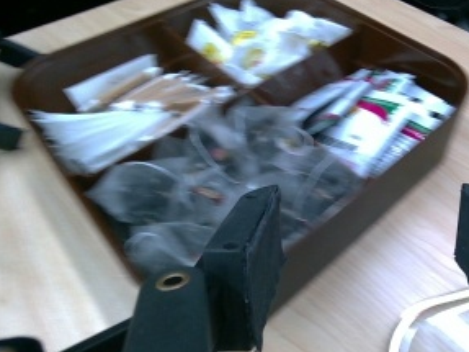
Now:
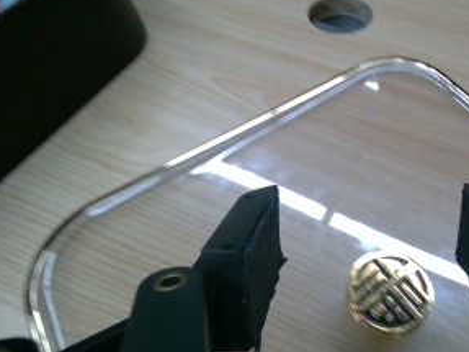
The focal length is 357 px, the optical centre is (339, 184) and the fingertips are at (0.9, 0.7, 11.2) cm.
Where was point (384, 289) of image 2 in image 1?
out of view
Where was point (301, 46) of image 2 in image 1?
out of view
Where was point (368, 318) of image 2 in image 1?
out of view
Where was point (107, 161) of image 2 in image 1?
[427, 260]
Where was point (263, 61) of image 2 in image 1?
out of view
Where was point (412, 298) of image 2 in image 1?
out of view
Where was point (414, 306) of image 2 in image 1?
out of view
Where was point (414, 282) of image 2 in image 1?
out of view
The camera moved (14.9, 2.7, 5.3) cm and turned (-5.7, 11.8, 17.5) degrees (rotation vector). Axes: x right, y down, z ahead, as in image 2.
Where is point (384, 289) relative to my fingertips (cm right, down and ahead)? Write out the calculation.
Match in image 1: out of view, so can't triangulate
Estimated depth ≈ 14.5 cm
Right of the camera = (x - centre x) · depth / focal length = (384 - 339) · 14.5 / 357 = 1.8 cm
Down from the camera = (y - centre y) · depth / focal length = (289 - 184) · 14.5 / 357 = 4.3 cm
Offset = (right, down, depth) - fingertips = (1.8, 4.3, 14.5) - (0.9, 0.7, 11.2) = (0.9, 3.6, 3.3) cm
Would closing now pinch that exact spot? no
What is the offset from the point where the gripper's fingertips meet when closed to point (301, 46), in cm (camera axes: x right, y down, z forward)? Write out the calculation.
Match in image 1: out of view, so can't triangulate
Estimated depth ≈ 25.4 cm
Right of the camera = (x - centre x) · depth / focal length = (301 - 339) · 25.4 / 357 = -2.7 cm
Down from the camera = (y - centre y) · depth / focal length = (46 - 184) · 25.4 / 357 = -9.8 cm
Offset = (right, down, depth) - fingertips = (-2.7, -9.8, 25.4) - (0.9, 0.7, 11.2) = (-3.6, -10.5, 14.2) cm
Would closing now pinch that exact spot? no
